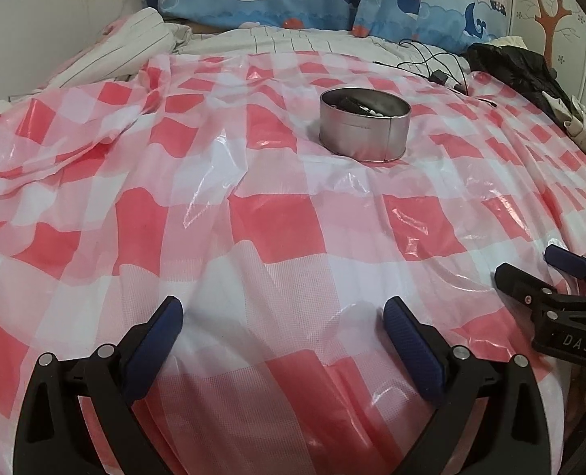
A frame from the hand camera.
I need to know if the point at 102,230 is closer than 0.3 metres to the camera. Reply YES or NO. YES
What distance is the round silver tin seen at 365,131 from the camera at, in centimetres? Around 20.5 centimetres
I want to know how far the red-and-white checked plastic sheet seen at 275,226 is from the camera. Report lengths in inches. Around 5.7 inches
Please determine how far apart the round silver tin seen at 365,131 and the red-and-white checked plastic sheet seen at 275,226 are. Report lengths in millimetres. Around 132 millimetres
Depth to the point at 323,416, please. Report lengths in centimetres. Around 7.8 centimetres
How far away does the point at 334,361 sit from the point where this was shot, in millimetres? Around 95 millimetres
